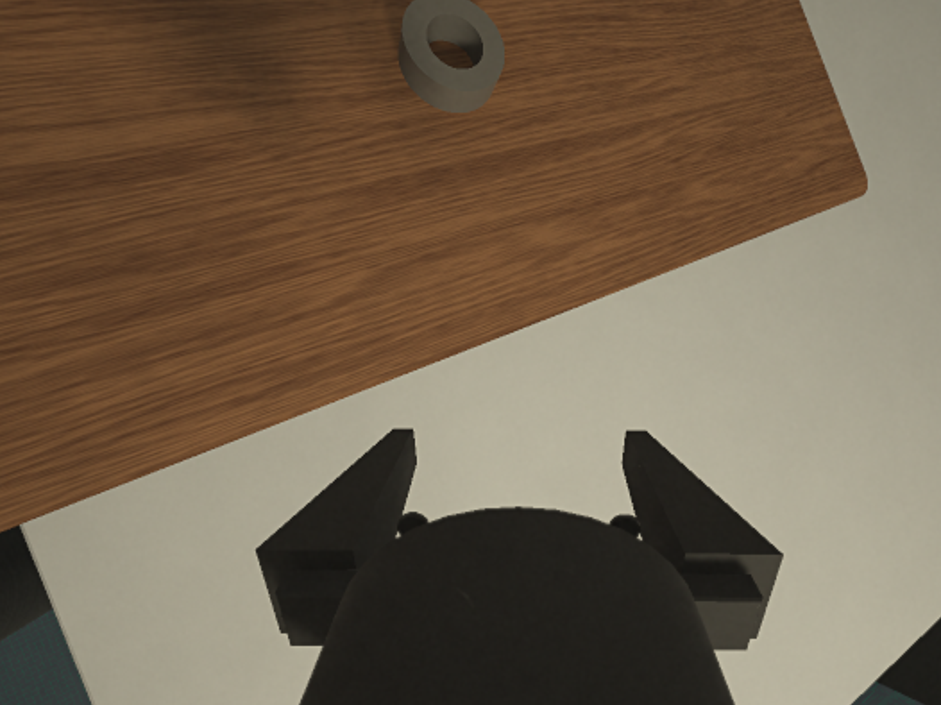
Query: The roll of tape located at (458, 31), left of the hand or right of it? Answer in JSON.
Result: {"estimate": "left"}
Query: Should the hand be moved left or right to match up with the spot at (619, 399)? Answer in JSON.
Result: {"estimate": "right"}
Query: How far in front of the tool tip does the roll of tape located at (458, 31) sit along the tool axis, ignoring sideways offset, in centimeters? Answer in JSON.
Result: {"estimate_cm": 21.3}
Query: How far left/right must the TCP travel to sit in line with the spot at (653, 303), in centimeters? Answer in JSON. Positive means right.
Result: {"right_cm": 8.8}
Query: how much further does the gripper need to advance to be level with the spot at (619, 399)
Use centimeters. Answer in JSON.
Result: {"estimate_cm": 14.4}
